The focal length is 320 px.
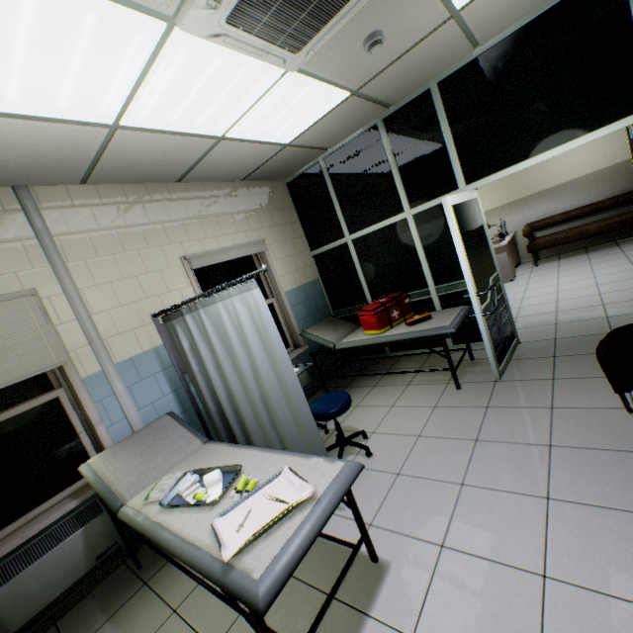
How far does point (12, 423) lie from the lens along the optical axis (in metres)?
2.49

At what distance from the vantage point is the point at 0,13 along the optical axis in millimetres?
1378

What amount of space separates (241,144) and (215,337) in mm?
2194

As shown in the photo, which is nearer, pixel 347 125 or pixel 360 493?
pixel 360 493

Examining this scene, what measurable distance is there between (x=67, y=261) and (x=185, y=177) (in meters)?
1.58

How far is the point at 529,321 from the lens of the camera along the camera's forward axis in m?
4.52

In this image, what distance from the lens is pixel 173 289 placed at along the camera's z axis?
3.52 meters

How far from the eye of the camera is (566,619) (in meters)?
1.37

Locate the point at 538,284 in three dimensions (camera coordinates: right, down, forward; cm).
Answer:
(424, -61, 605)

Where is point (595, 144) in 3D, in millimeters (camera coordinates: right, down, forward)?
(5949, -3653, 6738)

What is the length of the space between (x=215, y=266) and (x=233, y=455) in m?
2.62

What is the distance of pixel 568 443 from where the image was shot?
225cm

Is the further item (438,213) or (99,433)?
(438,213)

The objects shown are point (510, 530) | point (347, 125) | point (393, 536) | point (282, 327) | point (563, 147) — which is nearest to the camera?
point (510, 530)

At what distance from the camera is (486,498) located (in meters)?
2.06

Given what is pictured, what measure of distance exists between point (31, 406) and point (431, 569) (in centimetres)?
315

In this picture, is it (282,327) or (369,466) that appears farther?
(282,327)

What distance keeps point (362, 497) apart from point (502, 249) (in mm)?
6330

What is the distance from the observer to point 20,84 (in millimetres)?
1746

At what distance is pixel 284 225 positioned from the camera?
505 centimetres

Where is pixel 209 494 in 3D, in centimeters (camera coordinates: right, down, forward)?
(-64, 106, 190)

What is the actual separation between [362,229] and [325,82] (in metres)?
2.11

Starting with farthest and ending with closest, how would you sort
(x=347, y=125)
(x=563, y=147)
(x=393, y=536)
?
(x=347, y=125)
(x=563, y=147)
(x=393, y=536)
